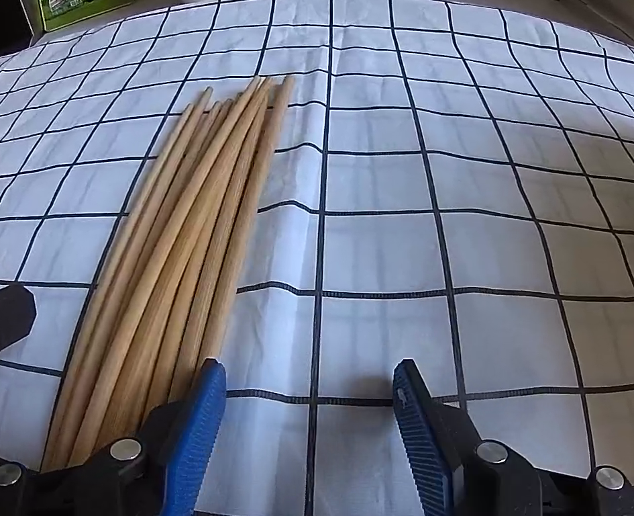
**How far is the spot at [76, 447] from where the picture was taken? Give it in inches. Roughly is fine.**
4 in

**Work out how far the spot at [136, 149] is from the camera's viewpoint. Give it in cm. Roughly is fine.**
20 cm

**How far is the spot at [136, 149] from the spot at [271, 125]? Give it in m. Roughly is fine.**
0.07 m

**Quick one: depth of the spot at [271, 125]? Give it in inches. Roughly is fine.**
8 in

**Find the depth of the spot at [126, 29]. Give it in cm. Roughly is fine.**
29 cm

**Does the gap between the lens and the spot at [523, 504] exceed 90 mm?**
No

